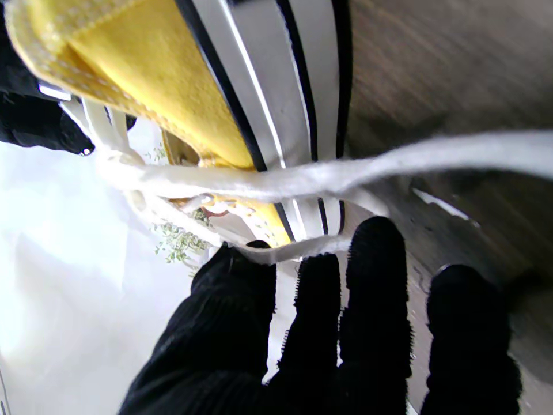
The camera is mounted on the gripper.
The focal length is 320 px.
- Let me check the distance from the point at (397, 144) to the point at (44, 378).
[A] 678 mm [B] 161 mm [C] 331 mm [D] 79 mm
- [A]
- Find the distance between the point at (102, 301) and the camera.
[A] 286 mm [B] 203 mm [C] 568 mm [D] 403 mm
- [C]
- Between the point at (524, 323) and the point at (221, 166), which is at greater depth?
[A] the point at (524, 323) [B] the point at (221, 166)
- [B]
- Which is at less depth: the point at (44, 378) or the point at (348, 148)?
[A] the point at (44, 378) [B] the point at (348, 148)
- [B]
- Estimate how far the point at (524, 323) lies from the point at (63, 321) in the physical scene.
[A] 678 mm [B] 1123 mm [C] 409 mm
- [A]
